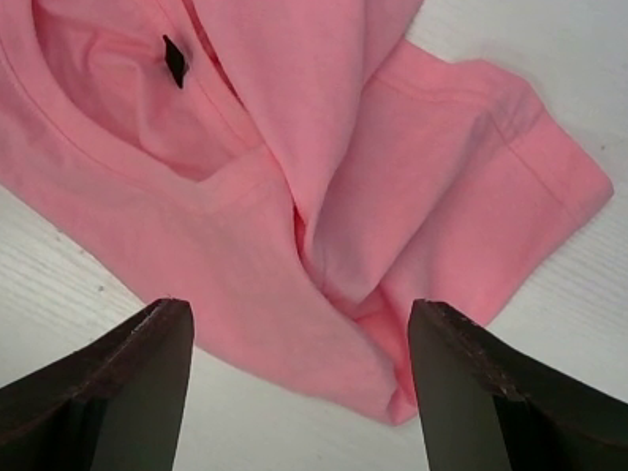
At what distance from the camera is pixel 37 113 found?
282 millimetres

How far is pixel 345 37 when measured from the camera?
0.834ft

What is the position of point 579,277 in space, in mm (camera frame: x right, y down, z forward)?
(127, 20, 300)

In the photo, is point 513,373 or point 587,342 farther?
point 587,342

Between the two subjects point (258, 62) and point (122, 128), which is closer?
point (258, 62)

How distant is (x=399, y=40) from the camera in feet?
0.95

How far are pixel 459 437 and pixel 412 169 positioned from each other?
186mm

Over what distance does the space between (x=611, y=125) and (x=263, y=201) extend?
0.17 m

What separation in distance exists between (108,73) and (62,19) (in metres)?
0.03

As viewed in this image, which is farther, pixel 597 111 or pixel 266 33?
pixel 597 111

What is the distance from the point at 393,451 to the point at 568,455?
26.6 cm

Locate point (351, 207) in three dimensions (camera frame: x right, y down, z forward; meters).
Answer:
(0.016, -0.012, 0.274)

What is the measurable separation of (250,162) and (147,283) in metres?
0.10

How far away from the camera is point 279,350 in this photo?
0.29 metres

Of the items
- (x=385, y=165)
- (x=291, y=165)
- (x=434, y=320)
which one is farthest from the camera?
(x=385, y=165)

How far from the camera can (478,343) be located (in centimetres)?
10.8

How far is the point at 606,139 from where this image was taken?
29.2 cm

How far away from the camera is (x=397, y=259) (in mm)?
287

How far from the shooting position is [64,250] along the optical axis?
0.31 meters

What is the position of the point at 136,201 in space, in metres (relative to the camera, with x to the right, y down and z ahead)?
(-0.085, -0.016, 0.297)

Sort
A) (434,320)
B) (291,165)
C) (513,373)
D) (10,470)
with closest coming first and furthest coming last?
(10,470) < (513,373) < (434,320) < (291,165)

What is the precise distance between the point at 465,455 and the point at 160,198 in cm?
21.7

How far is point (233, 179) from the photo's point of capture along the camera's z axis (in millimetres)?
242
